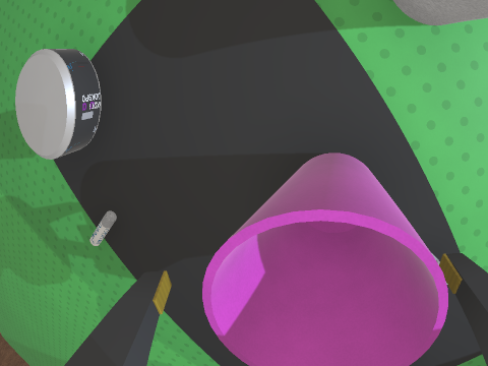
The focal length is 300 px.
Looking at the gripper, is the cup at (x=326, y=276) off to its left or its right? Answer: right
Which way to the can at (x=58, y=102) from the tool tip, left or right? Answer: left
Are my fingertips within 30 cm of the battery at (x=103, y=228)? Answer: yes
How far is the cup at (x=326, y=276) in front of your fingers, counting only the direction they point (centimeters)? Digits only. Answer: 3.1
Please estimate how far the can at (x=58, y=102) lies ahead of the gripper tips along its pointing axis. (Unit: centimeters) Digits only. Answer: 9.1
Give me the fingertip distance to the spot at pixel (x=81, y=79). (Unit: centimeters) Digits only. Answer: 19.0
